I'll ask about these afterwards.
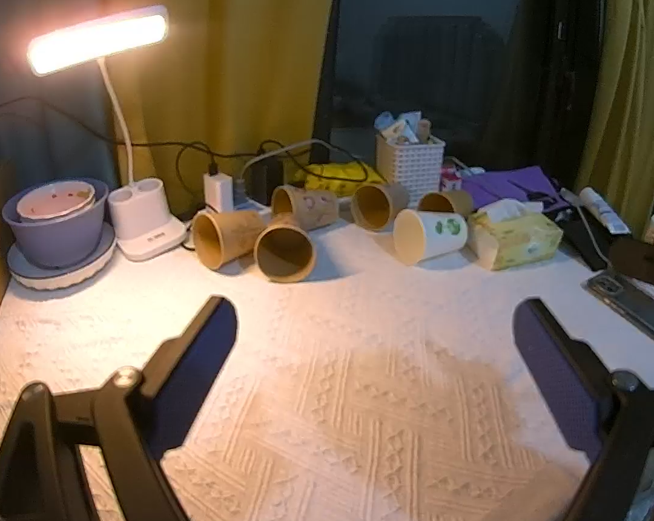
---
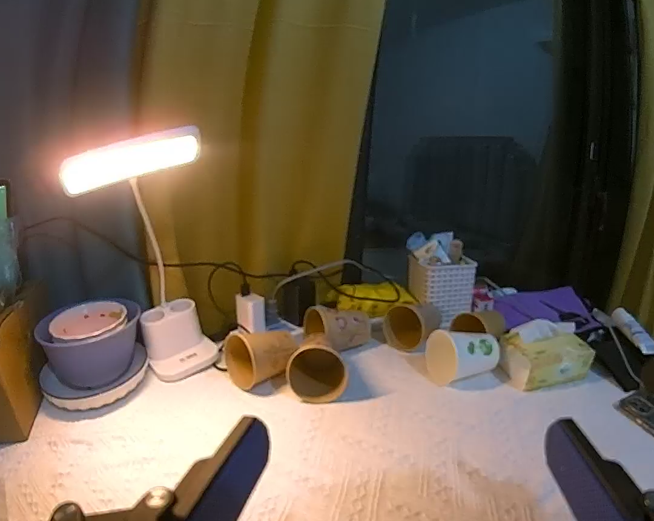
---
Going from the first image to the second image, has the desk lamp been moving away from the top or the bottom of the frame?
the top
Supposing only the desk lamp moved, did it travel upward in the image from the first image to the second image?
no
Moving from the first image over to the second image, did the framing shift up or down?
up
